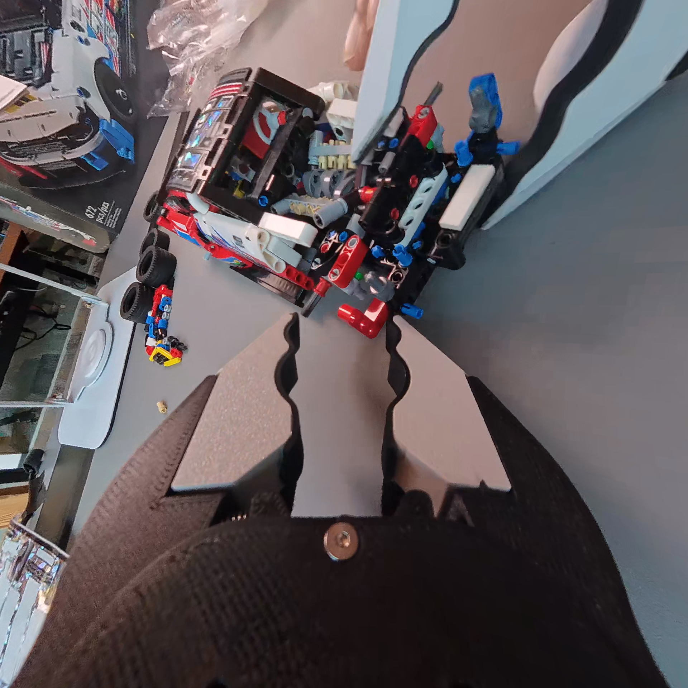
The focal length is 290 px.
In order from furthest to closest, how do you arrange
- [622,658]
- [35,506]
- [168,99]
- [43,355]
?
[43,355], [168,99], [35,506], [622,658]

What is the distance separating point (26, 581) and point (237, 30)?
0.636 m

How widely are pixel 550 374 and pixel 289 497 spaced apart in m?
0.141

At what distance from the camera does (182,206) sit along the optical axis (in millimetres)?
201

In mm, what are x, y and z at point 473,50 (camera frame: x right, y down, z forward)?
(75, -171, 168)

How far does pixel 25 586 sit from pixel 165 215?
38.5 centimetres

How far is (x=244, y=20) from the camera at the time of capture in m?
0.332

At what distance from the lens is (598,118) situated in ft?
0.316

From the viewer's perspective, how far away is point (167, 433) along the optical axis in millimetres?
74

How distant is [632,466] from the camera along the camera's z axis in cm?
9.4

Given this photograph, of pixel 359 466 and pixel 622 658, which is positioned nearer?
pixel 622 658

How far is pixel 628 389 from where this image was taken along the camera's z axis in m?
0.099

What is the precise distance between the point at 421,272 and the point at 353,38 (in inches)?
3.86

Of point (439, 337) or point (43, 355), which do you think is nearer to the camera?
point (439, 337)

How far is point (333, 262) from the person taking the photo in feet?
0.454

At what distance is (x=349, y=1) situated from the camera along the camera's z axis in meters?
0.253

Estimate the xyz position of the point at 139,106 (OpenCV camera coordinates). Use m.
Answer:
(-0.310, -0.359, 0.437)
